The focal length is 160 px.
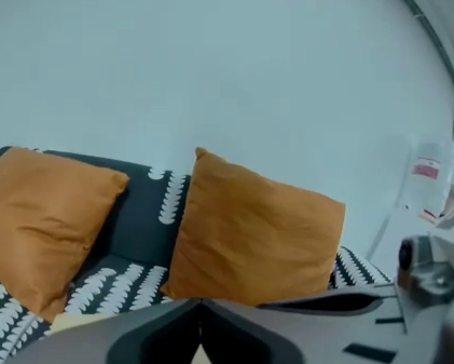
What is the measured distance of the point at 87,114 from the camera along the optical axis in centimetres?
43.6

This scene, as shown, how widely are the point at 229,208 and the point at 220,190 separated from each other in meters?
0.045

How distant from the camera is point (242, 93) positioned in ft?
1.764

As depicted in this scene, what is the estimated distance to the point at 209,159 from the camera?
0.385 metres

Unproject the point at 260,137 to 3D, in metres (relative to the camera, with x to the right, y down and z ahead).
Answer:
(0.112, -0.150, 0.558)

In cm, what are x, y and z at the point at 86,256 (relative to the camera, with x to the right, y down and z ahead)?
(-33.5, 16.4, 27.2)

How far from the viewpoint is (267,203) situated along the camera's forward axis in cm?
37.2

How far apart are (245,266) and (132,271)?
0.329 metres

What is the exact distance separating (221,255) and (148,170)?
33.0 centimetres

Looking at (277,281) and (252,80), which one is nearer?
(277,281)

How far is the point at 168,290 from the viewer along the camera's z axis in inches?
12.56

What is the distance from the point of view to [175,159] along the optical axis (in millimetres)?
513

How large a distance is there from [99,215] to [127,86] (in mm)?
426

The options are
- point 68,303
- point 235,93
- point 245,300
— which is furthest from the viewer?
point 235,93

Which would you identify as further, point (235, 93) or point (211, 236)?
point (235, 93)

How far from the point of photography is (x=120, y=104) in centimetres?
46.1

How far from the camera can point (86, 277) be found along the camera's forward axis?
10.45 inches

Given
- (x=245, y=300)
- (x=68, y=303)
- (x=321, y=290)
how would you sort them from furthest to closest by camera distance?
(x=321, y=290)
(x=245, y=300)
(x=68, y=303)

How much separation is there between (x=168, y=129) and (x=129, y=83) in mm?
213

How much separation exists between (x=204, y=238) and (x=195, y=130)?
347mm

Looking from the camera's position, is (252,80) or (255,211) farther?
(252,80)

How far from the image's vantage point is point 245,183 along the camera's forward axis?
1.230 ft

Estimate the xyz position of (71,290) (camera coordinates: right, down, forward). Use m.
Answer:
(-0.336, 0.222, 0.205)
